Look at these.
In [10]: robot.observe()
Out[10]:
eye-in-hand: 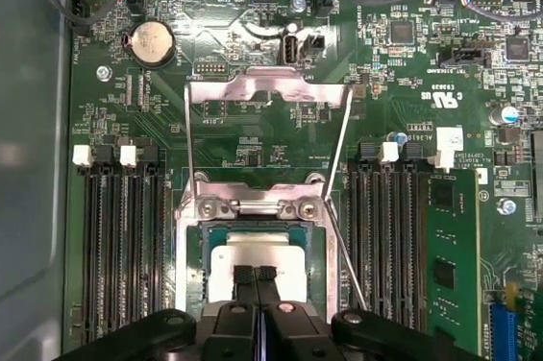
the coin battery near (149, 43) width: 22 mm.
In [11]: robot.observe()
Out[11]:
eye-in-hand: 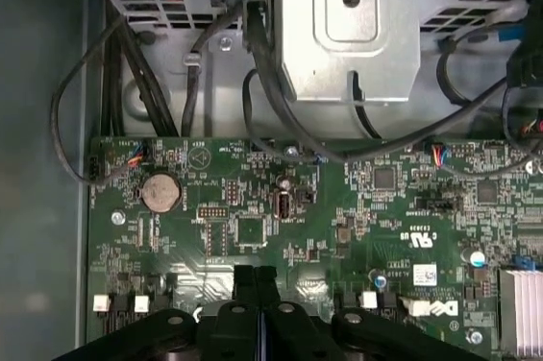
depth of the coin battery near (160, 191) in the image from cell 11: 203 mm.
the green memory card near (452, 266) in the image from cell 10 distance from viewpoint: 158 mm.
